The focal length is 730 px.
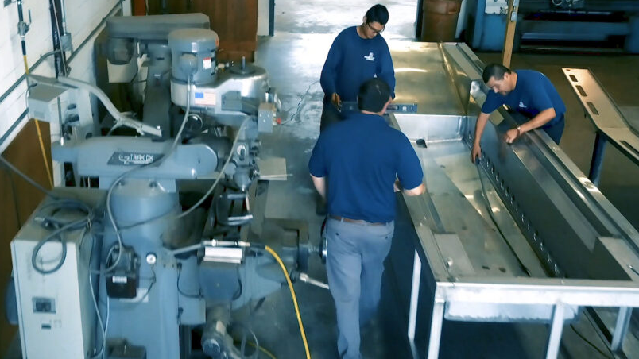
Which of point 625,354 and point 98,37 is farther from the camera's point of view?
point 98,37

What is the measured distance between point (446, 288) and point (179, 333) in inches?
44.3

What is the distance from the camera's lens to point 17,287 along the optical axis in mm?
2566

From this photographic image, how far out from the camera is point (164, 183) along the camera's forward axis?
258 centimetres

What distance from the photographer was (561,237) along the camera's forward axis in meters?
3.10

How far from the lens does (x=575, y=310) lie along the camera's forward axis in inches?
104

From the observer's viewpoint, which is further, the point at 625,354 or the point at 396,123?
the point at 396,123

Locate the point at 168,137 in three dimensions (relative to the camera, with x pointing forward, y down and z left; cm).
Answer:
(272, -16, 56)

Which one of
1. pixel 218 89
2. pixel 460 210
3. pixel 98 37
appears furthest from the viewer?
pixel 98 37

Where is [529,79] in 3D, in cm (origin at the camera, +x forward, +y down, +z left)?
(393, -54, -114)

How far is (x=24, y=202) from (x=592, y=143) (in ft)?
14.3

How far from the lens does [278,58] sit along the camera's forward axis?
7812 mm

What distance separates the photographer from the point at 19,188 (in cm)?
323

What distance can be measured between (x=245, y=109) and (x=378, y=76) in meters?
1.92

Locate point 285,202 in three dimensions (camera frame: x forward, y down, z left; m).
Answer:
(4.67, 0.15, 0.22)

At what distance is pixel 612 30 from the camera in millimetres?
8343

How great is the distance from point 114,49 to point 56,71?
0.32 m

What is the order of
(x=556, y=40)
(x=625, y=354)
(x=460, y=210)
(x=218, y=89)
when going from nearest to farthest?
(x=218, y=89)
(x=625, y=354)
(x=460, y=210)
(x=556, y=40)

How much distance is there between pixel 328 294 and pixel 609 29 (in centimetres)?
614

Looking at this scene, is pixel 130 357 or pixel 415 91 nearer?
pixel 130 357

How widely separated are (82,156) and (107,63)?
1.97 meters

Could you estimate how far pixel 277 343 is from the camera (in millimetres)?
3321

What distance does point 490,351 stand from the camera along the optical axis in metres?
3.35
